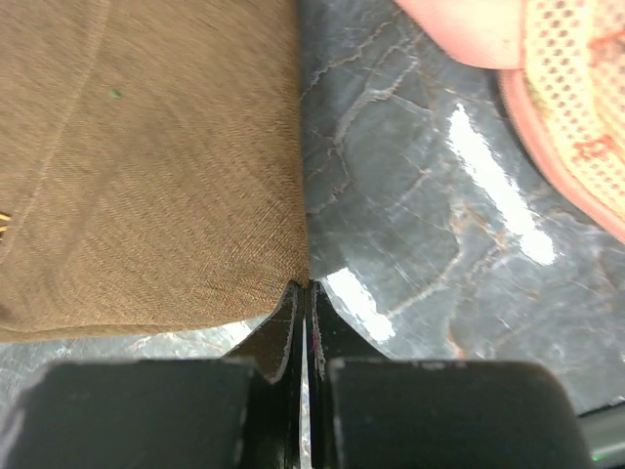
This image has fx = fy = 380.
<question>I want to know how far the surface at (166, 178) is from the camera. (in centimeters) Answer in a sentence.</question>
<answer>The z-distance from the camera to the surface at (166, 178) is 16.4cm.</answer>
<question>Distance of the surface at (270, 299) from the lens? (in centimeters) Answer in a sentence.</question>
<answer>Relative to the camera, the surface at (270, 299) sits at a depth of 15.9cm.</answer>
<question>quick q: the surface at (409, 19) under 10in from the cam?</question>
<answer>Yes</answer>
